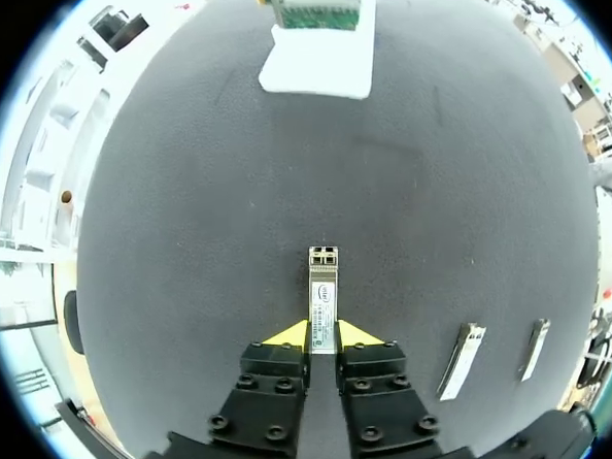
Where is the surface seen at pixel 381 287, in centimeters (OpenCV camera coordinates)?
(4.2, 3.2, 11.2)

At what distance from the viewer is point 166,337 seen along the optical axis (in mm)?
121

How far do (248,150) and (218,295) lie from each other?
0.305 ft

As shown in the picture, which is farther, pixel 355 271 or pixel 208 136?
pixel 208 136

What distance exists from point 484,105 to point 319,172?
0.548 ft

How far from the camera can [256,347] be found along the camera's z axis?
8.0 centimetres

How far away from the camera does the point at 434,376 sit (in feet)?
0.322

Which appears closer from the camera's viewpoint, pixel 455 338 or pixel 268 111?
pixel 455 338

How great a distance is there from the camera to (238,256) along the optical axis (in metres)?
0.123

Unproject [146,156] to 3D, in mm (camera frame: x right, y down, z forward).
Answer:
(-140, -65, 144)

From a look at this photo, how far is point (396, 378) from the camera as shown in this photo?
0.060 metres

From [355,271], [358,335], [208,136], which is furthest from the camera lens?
[208,136]

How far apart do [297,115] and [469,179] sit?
0.124 metres

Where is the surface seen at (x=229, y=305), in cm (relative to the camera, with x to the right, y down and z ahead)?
(-4.7, 4.5, 11.9)

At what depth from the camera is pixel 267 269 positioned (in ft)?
0.392

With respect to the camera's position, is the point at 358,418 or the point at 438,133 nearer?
the point at 358,418

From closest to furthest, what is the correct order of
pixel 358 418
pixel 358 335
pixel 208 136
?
pixel 358 418
pixel 358 335
pixel 208 136

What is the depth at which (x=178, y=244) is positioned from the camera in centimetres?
12.8

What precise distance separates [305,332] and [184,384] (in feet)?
0.388

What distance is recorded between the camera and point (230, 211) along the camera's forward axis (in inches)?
4.99

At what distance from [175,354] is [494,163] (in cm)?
27.7

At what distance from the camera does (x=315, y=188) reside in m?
0.123

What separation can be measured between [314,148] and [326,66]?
0.246ft
